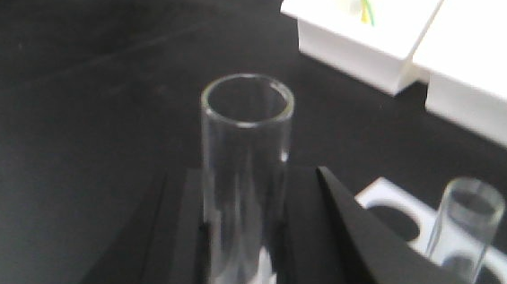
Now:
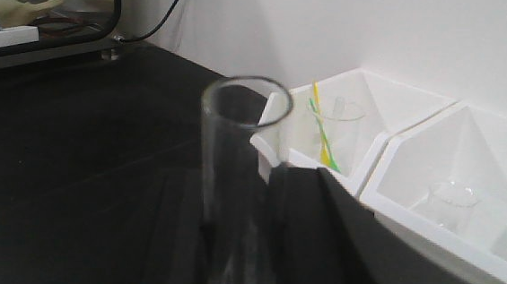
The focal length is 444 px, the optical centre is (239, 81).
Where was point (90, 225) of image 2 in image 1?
[101, 103]
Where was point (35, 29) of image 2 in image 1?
out of view
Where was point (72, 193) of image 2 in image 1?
[80, 73]
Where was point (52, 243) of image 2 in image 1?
[59, 121]
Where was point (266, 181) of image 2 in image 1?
moved
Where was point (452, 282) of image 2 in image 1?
on the gripper
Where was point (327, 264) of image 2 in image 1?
on the gripper
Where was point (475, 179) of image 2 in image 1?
out of view
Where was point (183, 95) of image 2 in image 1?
out of view
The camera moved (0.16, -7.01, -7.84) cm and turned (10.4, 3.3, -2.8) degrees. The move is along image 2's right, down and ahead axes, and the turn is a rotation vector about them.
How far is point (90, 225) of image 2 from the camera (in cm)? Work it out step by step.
In image 1: (101, 103)
Lens distortion: small
With the camera's turn undone = (101, 103) rotated by (-10.4, -3.3, 2.8) degrees = (66, 179)
Parallax in y = 179 - 225 = -46 px
Pixels from centre = 179 - 81 = 98 px
Depth = (focal length · move down - pixels from centre · move ahead) / parallax = (444 · (-7.01) - 98 · (-7.84)) / (-46) = (-3112.44 - (-768.32)) / (-46) = -2344.12 / (-46) = 51.0 cm
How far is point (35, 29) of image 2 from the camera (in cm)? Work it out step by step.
In image 1: out of view, so can't triangulate
Depth by eye ≈ 93.1 cm
